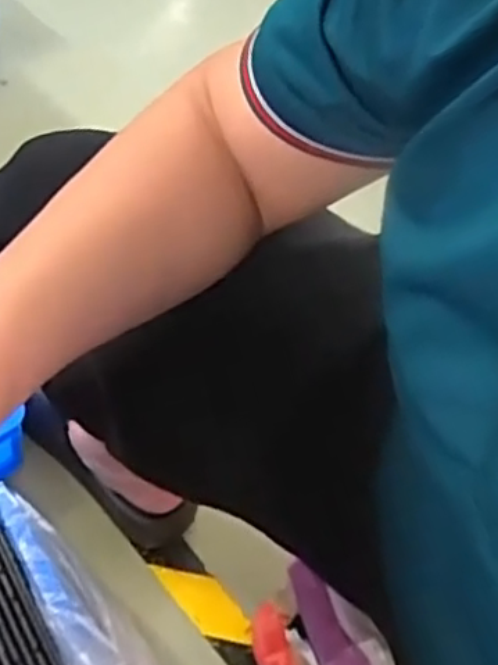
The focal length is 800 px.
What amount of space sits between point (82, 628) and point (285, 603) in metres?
0.16

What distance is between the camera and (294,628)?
61.4cm

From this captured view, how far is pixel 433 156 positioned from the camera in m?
0.29

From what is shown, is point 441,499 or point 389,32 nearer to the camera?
point 389,32

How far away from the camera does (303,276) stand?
1.546 ft

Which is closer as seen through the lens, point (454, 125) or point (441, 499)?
point (454, 125)

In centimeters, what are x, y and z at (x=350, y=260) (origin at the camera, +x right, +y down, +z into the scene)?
(5.6, -4.2, 46.6)

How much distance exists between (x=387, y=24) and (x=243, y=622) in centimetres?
65.1

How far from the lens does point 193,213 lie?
0.37 meters

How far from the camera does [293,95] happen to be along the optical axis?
33.2cm

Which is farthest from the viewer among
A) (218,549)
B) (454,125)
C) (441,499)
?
(218,549)

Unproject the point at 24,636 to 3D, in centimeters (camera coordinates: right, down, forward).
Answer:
(-18.5, 24.1, 69.3)

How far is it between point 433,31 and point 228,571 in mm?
652

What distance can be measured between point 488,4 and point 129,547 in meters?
0.69

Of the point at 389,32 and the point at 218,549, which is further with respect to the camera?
the point at 218,549

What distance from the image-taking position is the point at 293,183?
40.2 cm

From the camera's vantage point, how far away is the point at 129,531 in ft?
2.67

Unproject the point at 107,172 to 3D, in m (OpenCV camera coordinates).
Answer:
(-0.067, -0.076, 0.374)

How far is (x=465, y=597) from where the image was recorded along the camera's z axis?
12.53 inches

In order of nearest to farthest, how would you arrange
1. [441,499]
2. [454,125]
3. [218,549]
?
[454,125], [441,499], [218,549]

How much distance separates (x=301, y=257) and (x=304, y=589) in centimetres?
26.2

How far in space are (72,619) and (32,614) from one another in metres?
0.05

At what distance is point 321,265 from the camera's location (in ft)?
1.54
